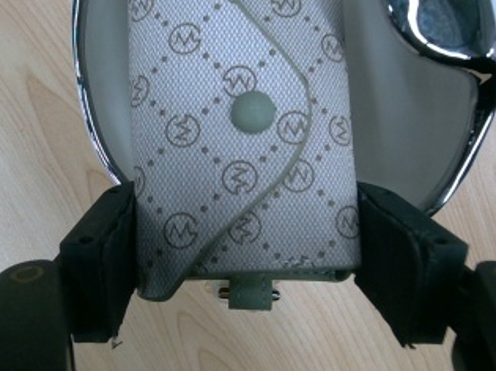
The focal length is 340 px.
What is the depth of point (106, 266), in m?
0.068
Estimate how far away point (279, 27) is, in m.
0.084
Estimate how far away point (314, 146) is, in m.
0.082
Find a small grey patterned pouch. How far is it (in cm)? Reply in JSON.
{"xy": [241, 142], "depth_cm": 8.0}
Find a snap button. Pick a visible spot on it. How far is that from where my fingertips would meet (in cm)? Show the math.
Where the fingertips would meet: pixel (243, 202), depth ≈ 11.2 cm
Snap button: pixel (251, 113), depth ≈ 8.0 cm
Ahead = object depth - fingertip depth = 8.0 - 11.2 = -3.2 cm
Right of the fingertips ≈ -0.1 cm
Down from the fingertips ≈ -2.2 cm
Distance = sqrt(ahead^2 + right^2 + down^2) = sqrt((-3.2)^2 + (-0.1)^2 + (-2.2)^2) = 3.9 cm
